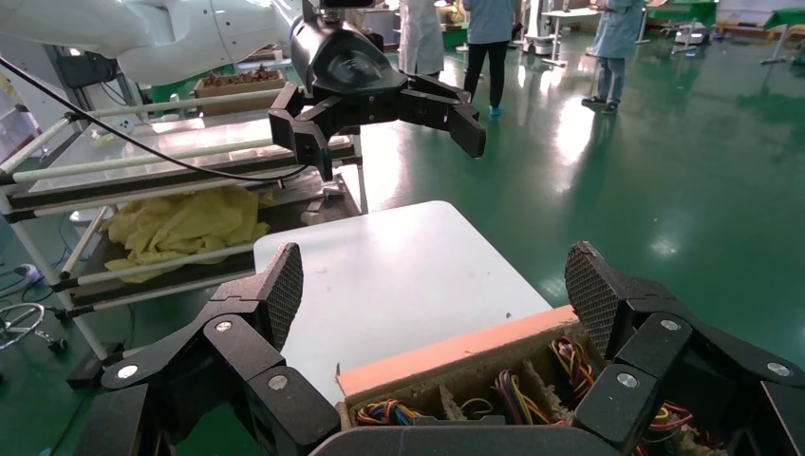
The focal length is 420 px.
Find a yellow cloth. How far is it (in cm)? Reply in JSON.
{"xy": [169, 227], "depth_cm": 150.0}
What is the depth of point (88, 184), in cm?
127.9
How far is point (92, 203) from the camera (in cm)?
129.2
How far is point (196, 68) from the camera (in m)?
0.539
